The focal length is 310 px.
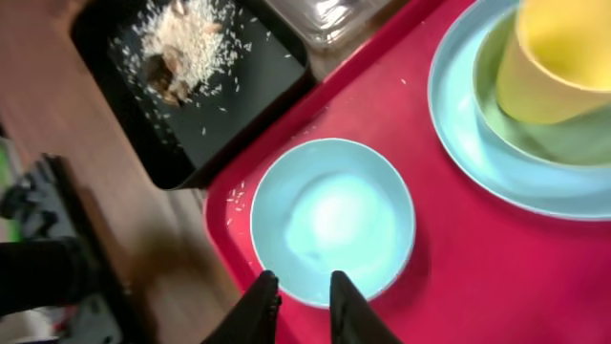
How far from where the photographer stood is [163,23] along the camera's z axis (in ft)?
1.173

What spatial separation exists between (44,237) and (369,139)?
35.6 centimetres

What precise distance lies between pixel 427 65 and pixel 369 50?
5.1cm

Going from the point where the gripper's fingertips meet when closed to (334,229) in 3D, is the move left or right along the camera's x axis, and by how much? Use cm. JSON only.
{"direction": "right", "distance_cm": 2.7}

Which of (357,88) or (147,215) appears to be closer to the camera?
(357,88)

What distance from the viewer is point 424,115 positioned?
259 millimetres

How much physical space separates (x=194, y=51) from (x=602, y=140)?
36.8 centimetres

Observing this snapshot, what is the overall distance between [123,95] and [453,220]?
1.183ft

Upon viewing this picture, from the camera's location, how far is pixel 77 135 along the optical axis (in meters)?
0.373

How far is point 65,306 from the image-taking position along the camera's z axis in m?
0.287

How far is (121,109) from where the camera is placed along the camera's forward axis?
0.326 meters

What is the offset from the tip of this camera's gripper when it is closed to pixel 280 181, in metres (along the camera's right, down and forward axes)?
(-0.018, -0.027, 0.158)

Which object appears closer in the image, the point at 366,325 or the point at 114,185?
the point at 366,325

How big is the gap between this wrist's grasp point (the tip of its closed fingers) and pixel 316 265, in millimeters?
170

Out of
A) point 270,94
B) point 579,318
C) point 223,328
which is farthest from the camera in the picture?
point 270,94

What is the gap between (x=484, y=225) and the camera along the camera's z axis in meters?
0.231

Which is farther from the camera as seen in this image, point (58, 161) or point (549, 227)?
point (58, 161)

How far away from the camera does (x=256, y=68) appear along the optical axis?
313mm

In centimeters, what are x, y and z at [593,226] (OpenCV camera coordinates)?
(20.1, 3.9, 21.3)

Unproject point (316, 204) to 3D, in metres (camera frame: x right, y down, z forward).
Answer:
(0.012, 0.029, 0.270)

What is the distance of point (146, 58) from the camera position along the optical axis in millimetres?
331

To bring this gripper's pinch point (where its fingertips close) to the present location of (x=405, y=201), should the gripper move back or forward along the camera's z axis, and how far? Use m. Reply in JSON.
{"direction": "forward", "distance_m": 0.118}

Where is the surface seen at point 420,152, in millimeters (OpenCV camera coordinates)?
(97, -15, 254)

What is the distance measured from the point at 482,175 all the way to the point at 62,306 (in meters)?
0.384

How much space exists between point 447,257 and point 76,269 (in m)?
0.329

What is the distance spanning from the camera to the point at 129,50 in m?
0.367

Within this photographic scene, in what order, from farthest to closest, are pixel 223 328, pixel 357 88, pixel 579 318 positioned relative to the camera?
pixel 357 88 > pixel 579 318 > pixel 223 328
